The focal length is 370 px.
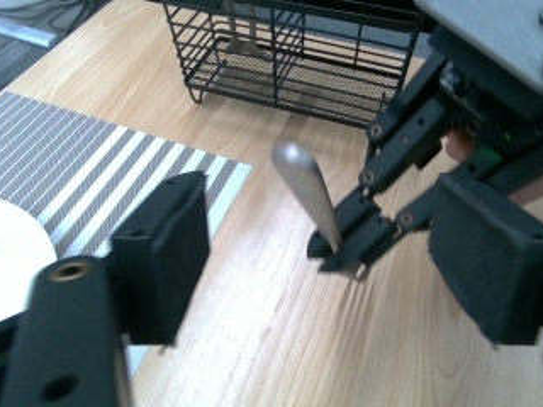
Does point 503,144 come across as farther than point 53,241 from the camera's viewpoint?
No

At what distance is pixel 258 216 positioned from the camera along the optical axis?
12.31 inches

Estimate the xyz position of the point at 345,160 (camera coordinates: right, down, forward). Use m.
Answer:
(0.069, -0.040, 0.339)

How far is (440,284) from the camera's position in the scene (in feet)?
0.883

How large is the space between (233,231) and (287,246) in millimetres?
47

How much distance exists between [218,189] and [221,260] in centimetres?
6.9

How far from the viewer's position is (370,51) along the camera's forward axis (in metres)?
0.416

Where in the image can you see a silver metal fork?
(306, 194)

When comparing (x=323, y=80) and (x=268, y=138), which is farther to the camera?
(x=323, y=80)

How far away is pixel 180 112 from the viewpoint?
1.270 ft

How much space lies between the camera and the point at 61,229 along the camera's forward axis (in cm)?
31.8

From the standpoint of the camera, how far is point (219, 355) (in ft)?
0.832

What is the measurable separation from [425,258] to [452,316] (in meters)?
0.047

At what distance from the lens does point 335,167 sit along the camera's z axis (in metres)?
0.336

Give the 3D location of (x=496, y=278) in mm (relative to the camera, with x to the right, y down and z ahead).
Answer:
(47, 16, 73)

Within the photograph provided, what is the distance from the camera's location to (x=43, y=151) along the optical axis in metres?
0.368

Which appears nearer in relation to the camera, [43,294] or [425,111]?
[43,294]
